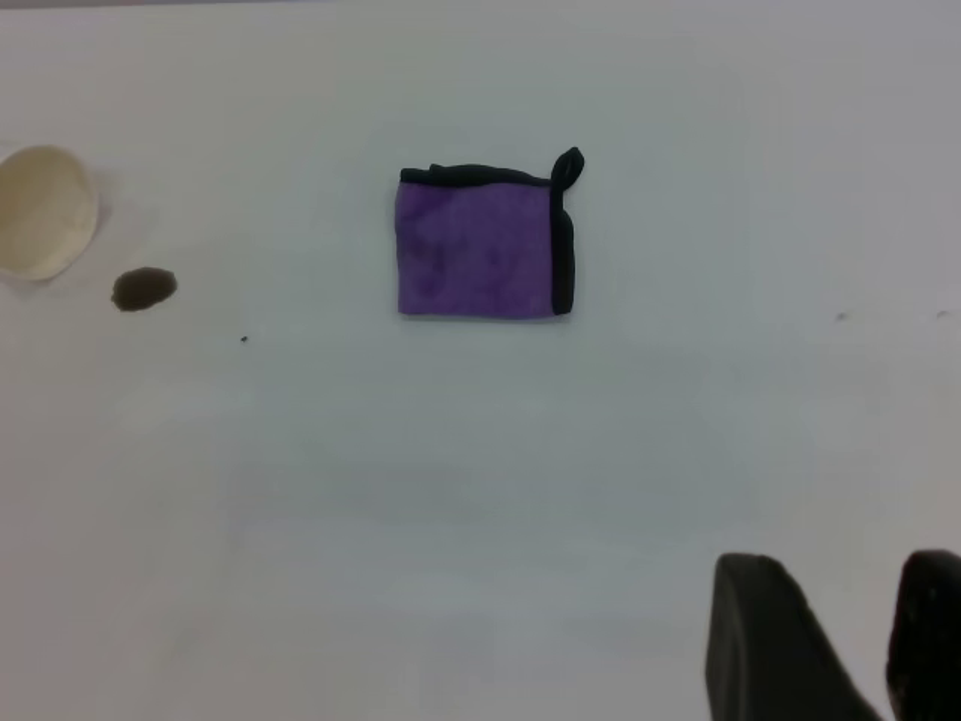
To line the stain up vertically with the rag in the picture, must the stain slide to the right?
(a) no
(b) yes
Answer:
(b) yes
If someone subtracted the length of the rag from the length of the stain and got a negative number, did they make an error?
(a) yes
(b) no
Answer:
(b) no
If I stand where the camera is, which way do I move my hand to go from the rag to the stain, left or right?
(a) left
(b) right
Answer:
(a) left
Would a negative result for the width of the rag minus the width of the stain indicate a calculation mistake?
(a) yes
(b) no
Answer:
(a) yes
